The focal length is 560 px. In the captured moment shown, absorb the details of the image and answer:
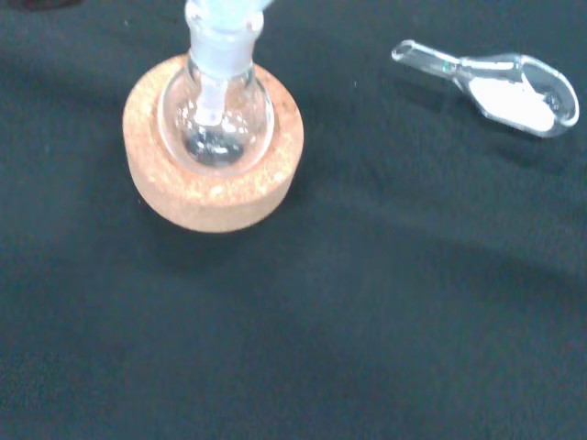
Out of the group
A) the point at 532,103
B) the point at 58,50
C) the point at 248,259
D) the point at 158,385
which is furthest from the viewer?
the point at 532,103

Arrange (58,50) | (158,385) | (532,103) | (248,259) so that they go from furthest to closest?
(532,103), (58,50), (248,259), (158,385)

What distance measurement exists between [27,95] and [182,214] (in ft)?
0.323

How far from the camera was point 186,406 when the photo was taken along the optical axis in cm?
22.7

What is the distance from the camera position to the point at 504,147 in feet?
1.026

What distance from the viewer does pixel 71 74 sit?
0.278 meters

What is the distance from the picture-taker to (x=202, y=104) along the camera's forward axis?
0.223 meters

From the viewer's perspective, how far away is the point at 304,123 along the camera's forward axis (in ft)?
0.962

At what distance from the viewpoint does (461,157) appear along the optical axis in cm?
30.4

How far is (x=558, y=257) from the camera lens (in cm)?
29.0

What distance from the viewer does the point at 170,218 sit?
0.833 feet

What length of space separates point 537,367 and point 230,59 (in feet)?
0.642

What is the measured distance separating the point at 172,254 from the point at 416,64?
172 millimetres

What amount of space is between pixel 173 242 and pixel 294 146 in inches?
2.76

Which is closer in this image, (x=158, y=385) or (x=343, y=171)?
(x=158, y=385)

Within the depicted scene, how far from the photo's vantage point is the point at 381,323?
0.844ft

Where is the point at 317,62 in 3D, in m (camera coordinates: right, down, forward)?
(0.012, -0.088, 0.311)

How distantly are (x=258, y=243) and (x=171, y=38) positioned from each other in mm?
123

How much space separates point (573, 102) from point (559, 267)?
0.096m

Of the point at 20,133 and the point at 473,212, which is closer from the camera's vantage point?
the point at 20,133

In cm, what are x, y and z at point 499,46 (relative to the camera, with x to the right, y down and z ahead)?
(12.3, -10.6, 34.3)

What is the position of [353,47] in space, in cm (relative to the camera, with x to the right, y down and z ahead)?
(3.3, -9.9, 32.0)

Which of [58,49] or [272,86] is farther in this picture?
[58,49]
